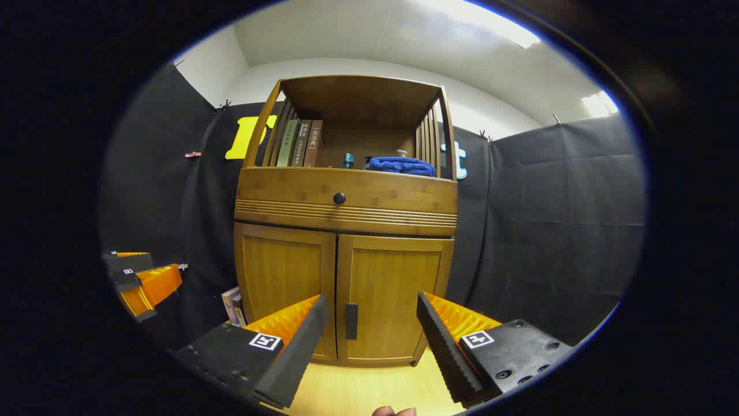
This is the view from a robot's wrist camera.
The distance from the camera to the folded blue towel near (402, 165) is 0.499 m.
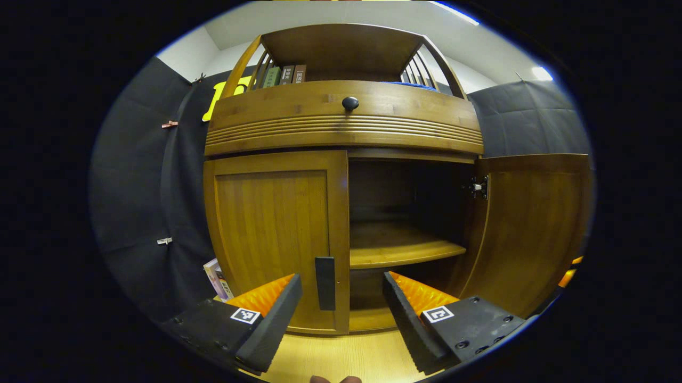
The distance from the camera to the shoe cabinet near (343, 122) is 0.250 m.
